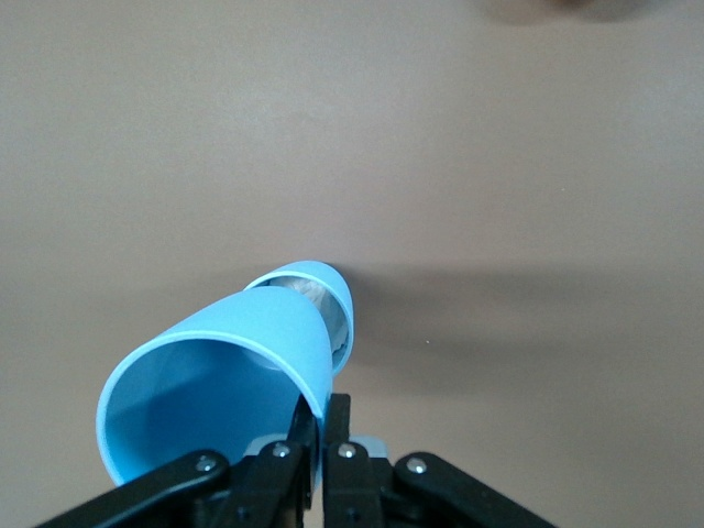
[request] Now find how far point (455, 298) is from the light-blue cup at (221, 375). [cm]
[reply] 21.1 centimetres
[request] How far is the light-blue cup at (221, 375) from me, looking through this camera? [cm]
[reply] 22.2 centimetres
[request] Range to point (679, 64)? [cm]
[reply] 32.0 centimetres
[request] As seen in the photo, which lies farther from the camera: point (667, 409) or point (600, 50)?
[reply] Point (667, 409)
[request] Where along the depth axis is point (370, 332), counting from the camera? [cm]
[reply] 37.1 centimetres
